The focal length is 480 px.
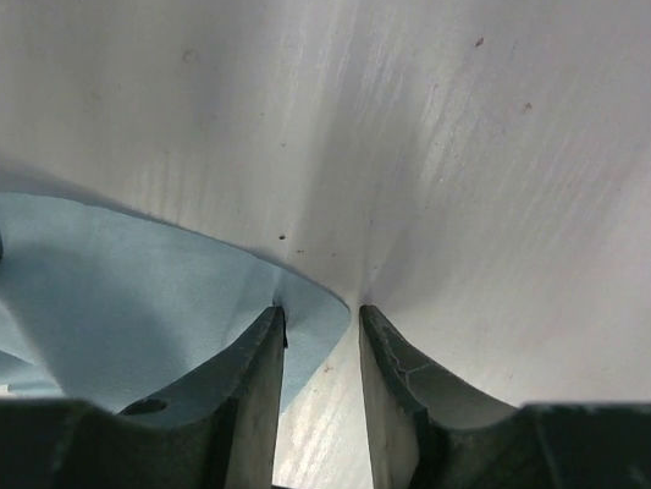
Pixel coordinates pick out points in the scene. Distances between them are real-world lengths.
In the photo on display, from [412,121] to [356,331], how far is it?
2.67 inches

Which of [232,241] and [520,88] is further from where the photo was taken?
[232,241]

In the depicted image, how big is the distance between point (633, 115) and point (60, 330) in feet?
0.580

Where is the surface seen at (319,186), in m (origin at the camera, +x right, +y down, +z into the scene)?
(-0.002, -0.016, 0.132)

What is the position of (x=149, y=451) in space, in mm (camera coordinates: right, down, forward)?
(-15, 18, 41)

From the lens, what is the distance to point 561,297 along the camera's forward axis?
14.6 centimetres

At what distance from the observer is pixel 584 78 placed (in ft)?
0.388

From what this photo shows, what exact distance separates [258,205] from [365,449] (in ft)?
0.344

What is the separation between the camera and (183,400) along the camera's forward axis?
76mm

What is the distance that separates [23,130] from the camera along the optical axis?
0.414 feet

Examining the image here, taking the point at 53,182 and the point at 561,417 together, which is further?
the point at 53,182

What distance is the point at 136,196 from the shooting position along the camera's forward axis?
134 mm

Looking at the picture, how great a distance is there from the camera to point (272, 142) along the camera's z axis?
127 mm

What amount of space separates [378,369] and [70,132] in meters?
0.100

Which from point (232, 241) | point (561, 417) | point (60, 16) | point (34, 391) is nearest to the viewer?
point (561, 417)

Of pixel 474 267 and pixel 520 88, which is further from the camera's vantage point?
pixel 474 267

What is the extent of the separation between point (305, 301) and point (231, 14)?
81 mm

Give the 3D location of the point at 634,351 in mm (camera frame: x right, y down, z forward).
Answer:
(102, 35, 155)

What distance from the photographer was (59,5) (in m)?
0.113

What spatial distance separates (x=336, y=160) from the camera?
0.129 m

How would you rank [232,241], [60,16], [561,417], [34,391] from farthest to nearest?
[34,391] > [232,241] > [60,16] > [561,417]

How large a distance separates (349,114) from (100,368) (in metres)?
0.116

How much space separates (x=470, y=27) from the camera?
0.114 metres
